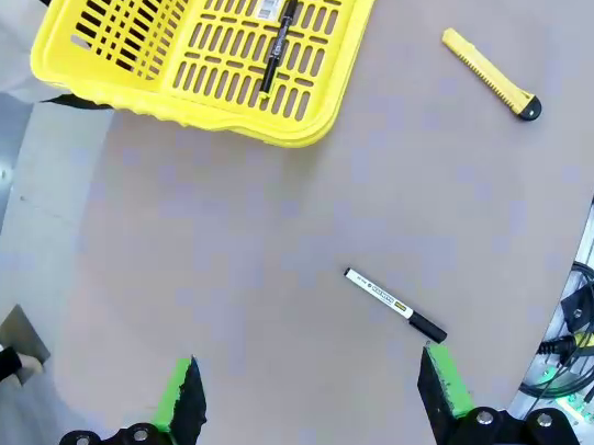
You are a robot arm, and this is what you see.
the point at (270, 263) distance to camera (millimeters):
440
the point at (168, 238) z-depth (millimeters):
451
range the point at (405, 443) to the point at (446, 34) (millimeters):
497
lens-to-point at (412, 180) distance (millimeters):
421
the point at (216, 95) depth (millimeters):
437
